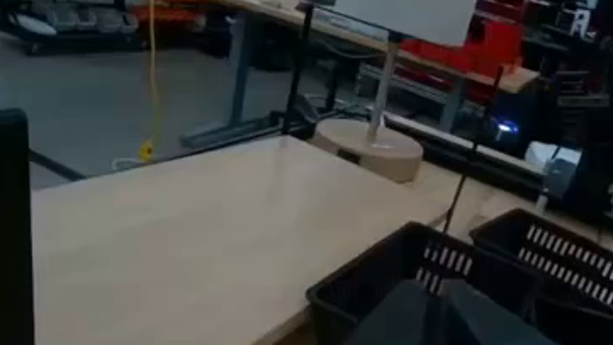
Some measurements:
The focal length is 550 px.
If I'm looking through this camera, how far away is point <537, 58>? 320.0 cm
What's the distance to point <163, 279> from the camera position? 34.1 cm
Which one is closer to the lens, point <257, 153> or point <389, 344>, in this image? Point <389, 344>
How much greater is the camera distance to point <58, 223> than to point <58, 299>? 6.8 cm
